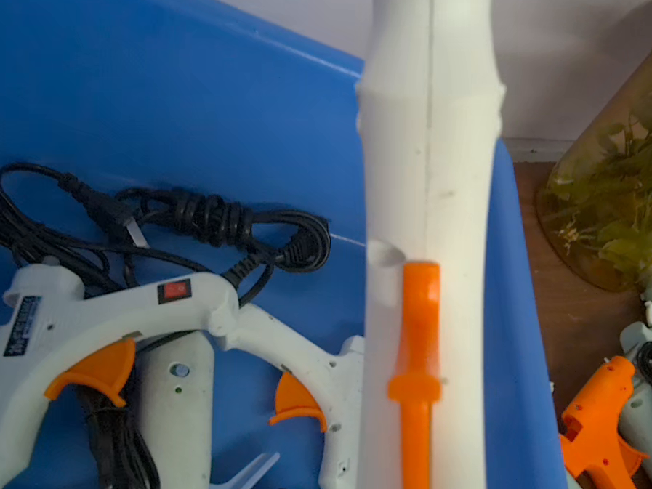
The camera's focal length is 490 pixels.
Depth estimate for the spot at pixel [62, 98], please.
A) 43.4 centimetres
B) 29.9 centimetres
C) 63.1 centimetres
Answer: B
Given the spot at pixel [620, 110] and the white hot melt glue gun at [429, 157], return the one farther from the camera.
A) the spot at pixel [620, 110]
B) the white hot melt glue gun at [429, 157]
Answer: A
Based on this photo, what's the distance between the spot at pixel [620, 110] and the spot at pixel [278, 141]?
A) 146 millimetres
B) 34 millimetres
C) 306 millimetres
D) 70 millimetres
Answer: C
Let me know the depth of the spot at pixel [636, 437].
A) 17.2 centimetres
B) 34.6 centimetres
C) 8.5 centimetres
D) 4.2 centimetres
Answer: B
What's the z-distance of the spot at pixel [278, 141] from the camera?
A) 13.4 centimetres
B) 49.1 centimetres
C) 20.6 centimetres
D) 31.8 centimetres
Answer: D
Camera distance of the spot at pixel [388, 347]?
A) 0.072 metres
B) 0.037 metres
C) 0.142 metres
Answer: A
